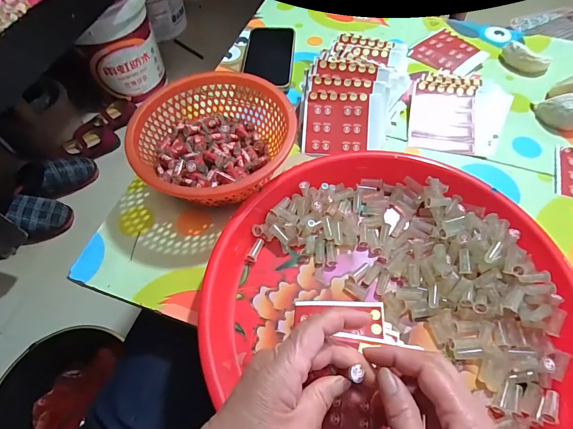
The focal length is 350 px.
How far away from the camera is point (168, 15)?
55.67 inches

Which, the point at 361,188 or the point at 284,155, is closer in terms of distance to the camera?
the point at 284,155

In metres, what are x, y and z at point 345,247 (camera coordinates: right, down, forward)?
(0.062, 0.035, 0.368)

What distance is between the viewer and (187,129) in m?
0.40

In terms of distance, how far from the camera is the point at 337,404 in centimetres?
28.4

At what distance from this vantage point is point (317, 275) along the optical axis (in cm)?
35.2

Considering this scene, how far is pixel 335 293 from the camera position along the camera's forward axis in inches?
13.44

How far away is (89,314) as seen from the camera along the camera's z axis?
1.11 meters

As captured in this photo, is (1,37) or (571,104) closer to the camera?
(571,104)

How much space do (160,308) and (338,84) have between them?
339 mm

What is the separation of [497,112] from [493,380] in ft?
1.12

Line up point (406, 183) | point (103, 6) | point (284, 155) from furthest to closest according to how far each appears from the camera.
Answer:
point (103, 6)
point (406, 183)
point (284, 155)

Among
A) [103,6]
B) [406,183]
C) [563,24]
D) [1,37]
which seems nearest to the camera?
[406,183]

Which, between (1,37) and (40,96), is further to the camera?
(40,96)

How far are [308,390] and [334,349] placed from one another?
3.3cm

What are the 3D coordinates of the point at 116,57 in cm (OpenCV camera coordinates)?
(-53.8, -49.7, 110.0)

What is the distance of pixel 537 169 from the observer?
0.43m

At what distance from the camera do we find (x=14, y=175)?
1058 millimetres

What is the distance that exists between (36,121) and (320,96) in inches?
40.94

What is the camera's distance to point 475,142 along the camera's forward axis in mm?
444

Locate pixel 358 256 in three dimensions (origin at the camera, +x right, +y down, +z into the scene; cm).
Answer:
(7.5, 4.4, 36.3)

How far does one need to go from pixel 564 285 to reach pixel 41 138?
53.08 inches

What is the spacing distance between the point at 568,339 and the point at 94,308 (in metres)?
1.21
